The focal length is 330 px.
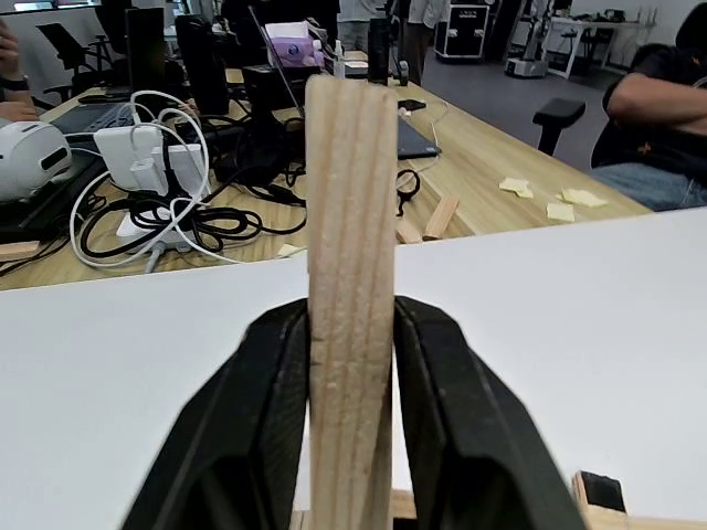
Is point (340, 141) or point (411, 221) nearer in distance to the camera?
point (340, 141)

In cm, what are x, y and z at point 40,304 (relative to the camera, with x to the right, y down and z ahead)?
(-30.7, 2.0, 32.7)

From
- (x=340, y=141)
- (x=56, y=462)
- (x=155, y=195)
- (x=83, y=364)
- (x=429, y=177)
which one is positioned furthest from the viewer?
(x=429, y=177)

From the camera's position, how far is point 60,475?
0.687 feet

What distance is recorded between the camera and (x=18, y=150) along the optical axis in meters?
0.408

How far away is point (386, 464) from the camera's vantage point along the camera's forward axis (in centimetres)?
9.4

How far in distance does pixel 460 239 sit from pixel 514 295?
11.4 centimetres

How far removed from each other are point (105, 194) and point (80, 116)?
55.2 centimetres

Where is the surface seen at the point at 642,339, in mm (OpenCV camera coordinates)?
(260, 50, 301)

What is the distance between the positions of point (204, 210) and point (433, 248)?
0.284 m

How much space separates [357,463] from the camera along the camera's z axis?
0.303 feet

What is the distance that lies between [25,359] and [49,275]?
13.9cm

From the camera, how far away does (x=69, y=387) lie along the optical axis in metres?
0.258

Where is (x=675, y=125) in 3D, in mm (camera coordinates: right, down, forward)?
(822, -405, 841)

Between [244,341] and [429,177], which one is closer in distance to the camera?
[244,341]

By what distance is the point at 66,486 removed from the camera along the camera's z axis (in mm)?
204

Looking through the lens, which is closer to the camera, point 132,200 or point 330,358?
point 330,358

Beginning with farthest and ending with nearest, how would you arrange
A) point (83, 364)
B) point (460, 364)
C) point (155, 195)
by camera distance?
point (155, 195)
point (83, 364)
point (460, 364)

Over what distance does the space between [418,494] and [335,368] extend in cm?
3.3

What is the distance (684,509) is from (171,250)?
51.2cm

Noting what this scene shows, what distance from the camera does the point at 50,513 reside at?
0.631 ft

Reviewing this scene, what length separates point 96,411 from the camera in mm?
243

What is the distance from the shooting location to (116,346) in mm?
289
